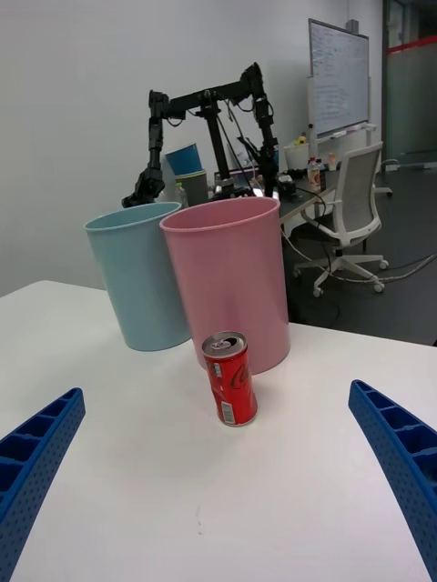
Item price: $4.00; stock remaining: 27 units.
Give the 3D distance separating the white office chair @ 350,213 and the whiteboard @ 339,77. Use a full sentence.
=> The estimated distance from the whiteboard @ 339,77 to the white office chair @ 350,213 is 6.8 ft.
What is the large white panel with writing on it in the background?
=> It is a whiteboard.
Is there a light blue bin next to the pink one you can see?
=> Yes, a light blue bin stands beside the pink one.
How far away from the viewer does the surface at 170,140 sit? Use a full sentence.
=> The surface at 170,140 lies at roughly 7.2 ft from the camera.
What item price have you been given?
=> The item price is $4.00.
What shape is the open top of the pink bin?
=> Round.
